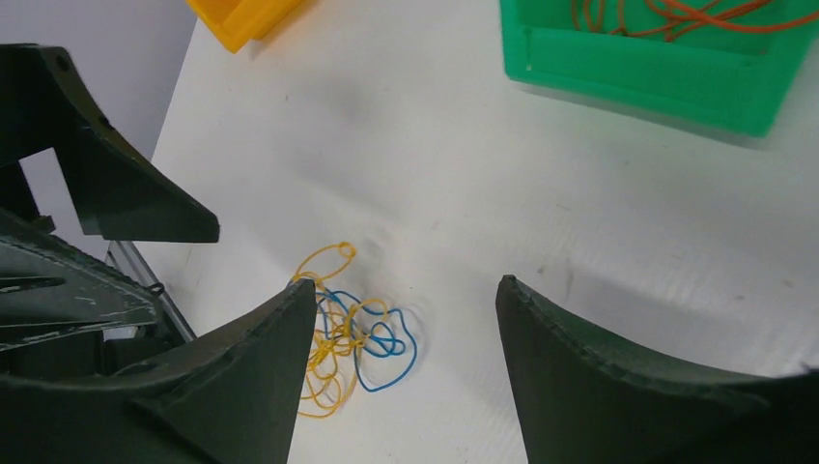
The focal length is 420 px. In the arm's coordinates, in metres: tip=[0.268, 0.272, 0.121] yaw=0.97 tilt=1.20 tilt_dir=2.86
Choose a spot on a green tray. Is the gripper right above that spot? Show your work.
Green tray: at (666, 68)
Where the gripper would land: (529, 299)
Gap right in the image ≈ 0.082 m
Gap up in the image ≈ 0.088 m
Image right, in the arm's axes = (cos(yaw), sin(yaw)) = (cos(0.97), sin(0.97)) = (0.565, 0.825)
Image up, in the arm's axes = (-sin(yaw), cos(yaw)) = (-0.825, 0.565)
Move = gap right * image right + gap up * image up = 0.082 * (0.565, 0.825) + 0.088 * (-0.825, 0.565) = (-0.026, 0.117) m
Target = tip + move = (0.268, 0.272) + (-0.026, 0.117) = (0.242, 0.389) m
Distance to move = sqrt((-0.026)^2 + 0.117^2) = 0.120 m
Lined up (within 0.02 m)? 0.120 >= 0.02, so no
